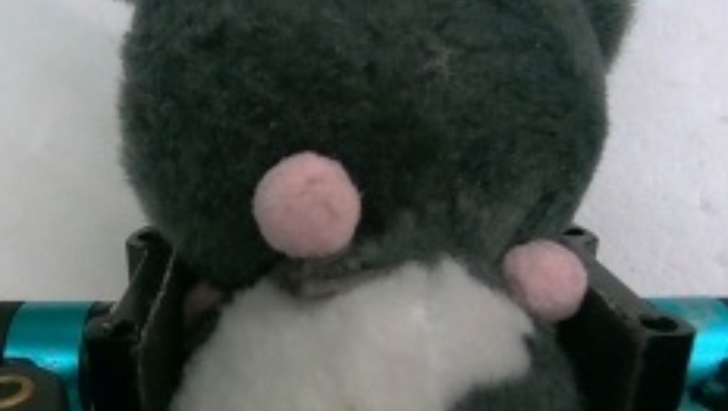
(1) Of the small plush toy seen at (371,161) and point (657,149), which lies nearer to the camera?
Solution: The small plush toy seen at (371,161)
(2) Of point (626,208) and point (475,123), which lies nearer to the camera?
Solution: Point (475,123)
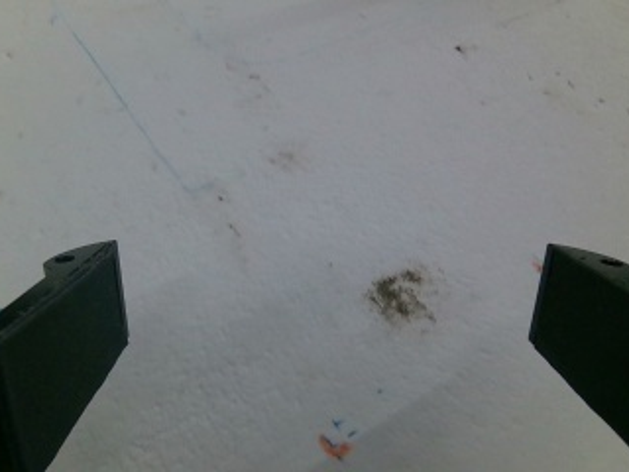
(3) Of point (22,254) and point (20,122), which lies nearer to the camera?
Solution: Point (22,254)
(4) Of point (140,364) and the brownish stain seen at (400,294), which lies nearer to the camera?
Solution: Point (140,364)
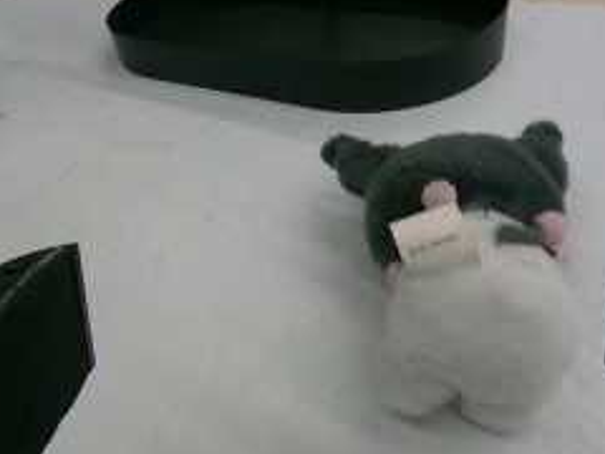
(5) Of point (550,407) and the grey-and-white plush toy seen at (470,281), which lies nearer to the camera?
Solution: The grey-and-white plush toy seen at (470,281)
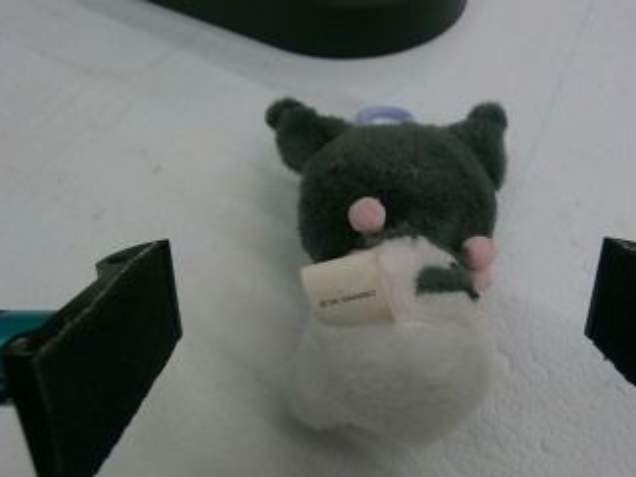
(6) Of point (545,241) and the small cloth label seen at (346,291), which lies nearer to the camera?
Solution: The small cloth label seen at (346,291)
